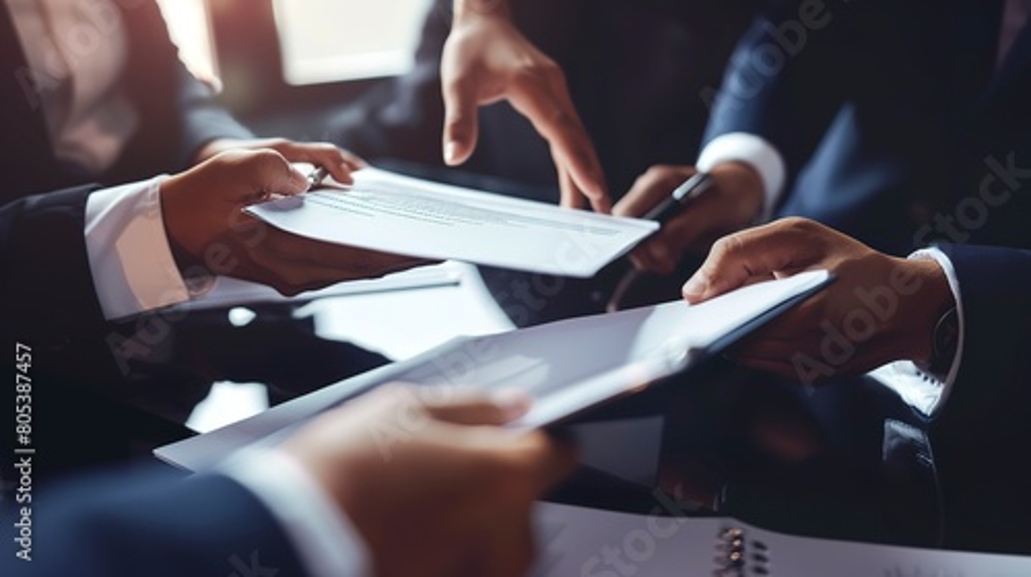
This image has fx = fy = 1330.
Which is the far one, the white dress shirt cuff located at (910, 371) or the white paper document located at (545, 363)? the white dress shirt cuff
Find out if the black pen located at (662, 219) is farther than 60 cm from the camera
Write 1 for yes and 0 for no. 1
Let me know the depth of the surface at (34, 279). 66 cm
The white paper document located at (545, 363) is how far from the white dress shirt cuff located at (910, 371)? 20 cm
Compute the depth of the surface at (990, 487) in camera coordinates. 58 cm
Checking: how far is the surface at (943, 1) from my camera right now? 79 cm
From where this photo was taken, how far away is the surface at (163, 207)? 69 cm
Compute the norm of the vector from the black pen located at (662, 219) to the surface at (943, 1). 21 cm
